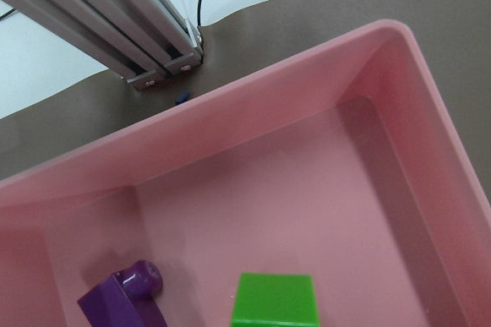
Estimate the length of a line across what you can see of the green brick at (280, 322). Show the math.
True span ≈ 3.0 cm
Opposite edges: (231, 321), (319, 323)
Span in the image = √((319 - 231)² + (323 - 321)²) = 88 px
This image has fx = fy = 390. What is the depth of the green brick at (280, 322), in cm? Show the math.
Depth = focal length · true span / span in the image = 390 · 3.0 / 88 = 13.3 cm
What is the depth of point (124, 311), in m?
0.292
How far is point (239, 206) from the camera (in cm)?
31.3
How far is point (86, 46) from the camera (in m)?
0.256
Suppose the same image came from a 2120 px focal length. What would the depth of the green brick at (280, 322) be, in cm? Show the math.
Depth = focal length · true span / span in the image = 2120 · 3.0 / 88 = 72.3 cm
